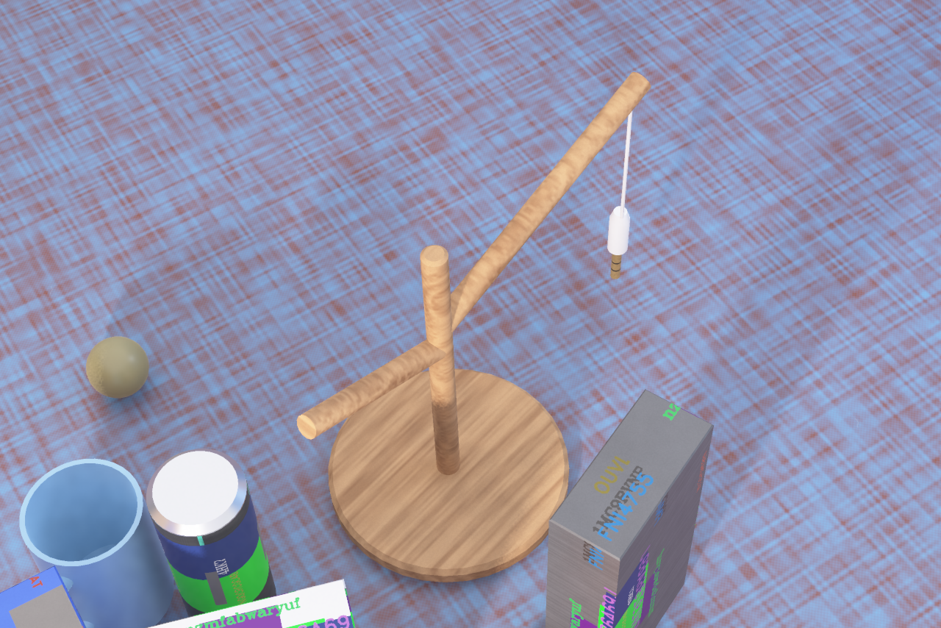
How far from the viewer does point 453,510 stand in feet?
3.081

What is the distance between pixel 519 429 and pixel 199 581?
23.2 centimetres

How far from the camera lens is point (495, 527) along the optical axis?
931 mm

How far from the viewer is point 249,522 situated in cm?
83.0

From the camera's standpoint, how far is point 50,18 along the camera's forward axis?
1231 millimetres

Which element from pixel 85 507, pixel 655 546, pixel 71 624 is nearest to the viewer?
pixel 71 624

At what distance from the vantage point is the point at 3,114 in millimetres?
1169

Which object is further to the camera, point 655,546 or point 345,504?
point 345,504

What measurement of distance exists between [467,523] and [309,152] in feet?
1.114

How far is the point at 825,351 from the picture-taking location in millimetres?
1020

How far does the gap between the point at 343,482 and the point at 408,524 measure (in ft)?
0.165

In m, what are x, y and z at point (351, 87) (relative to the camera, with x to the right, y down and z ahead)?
(-0.091, -0.172, 1.177)

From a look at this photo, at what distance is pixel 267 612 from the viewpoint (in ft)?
2.448

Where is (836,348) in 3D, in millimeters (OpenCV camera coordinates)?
(241, 23, 1022)

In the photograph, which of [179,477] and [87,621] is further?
[87,621]

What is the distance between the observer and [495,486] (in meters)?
0.949

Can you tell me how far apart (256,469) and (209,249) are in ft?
0.610

